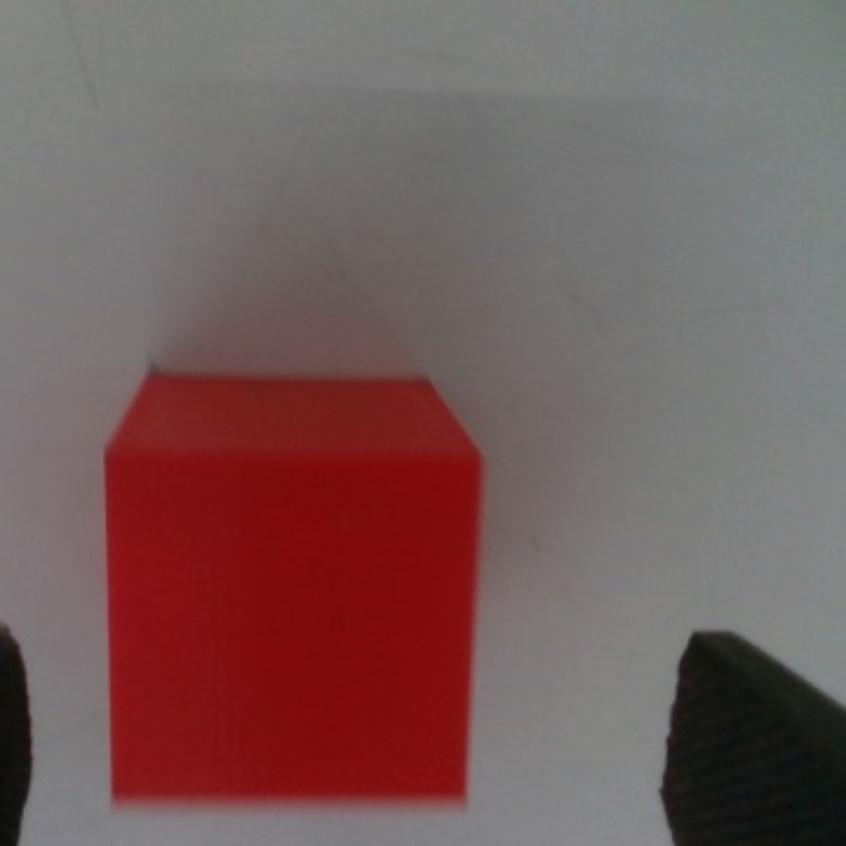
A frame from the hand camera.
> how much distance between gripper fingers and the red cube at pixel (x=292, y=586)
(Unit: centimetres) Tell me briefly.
Approximately 3.0 centimeters.
